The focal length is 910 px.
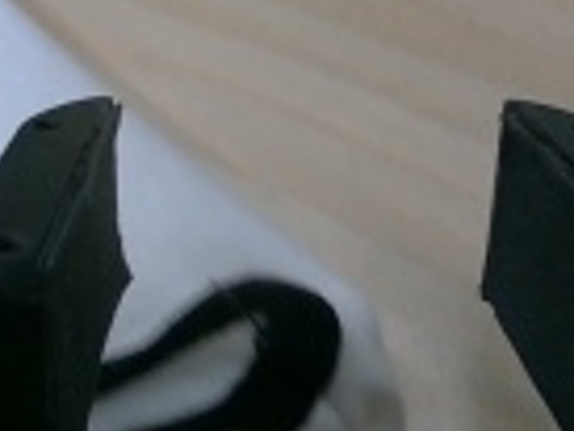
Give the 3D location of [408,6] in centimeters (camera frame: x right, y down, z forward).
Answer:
(2.3, -4.1, 17.5)

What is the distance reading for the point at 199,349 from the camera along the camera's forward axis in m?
0.149

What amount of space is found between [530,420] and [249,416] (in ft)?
0.135

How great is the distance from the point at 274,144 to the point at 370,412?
0.165 ft

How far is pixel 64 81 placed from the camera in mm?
174

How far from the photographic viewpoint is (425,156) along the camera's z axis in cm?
16.0

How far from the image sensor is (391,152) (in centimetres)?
16.2

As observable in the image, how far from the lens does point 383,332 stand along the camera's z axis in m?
0.147

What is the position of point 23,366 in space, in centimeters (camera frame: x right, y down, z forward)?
(-2.1, 1.2, 7.4)

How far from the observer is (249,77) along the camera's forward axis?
172mm

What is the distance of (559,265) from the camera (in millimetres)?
91

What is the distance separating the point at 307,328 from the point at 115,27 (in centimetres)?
7.6

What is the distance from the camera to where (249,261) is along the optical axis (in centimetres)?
15.5

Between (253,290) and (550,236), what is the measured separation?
6.7cm

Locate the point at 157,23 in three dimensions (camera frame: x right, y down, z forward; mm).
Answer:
(-27, -39, 181)

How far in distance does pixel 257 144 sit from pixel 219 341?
37 mm

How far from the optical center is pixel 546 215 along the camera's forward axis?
9.3 centimetres
